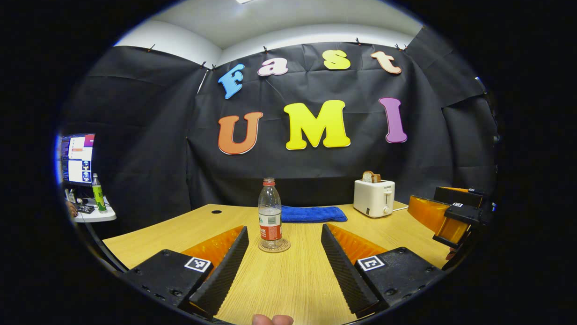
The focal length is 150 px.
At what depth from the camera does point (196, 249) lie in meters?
0.08

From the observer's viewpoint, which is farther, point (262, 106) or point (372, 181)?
point (262, 106)

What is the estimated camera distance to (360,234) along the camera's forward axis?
370 millimetres

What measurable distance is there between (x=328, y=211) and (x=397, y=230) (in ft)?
1.00

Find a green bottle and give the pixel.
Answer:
(97, 193)

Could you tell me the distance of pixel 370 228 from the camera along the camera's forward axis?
398 mm

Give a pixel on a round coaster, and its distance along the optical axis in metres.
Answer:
(273, 247), 0.329 metres

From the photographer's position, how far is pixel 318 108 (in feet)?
2.58

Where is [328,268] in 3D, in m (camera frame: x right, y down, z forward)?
(0.085, 0.253, 0.232)

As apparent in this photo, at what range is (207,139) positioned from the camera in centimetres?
85.4

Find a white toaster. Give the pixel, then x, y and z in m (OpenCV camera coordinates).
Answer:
(374,196), at (0.322, 0.144, 0.480)

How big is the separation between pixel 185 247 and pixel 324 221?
486mm

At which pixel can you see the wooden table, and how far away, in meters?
[288, 279], 0.203 meters

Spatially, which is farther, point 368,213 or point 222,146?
point 222,146

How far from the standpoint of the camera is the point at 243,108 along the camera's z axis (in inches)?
33.85

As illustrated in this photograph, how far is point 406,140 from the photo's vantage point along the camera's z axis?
638 millimetres

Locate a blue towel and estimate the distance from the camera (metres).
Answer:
[312, 212], 0.590 metres

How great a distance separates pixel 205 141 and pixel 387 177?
3.690ft

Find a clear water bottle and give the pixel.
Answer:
(269, 210)

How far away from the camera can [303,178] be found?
76.4 cm

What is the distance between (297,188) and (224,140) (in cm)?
53.4

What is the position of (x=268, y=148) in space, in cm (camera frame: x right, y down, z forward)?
(-10.9, -8.8, 80.0)
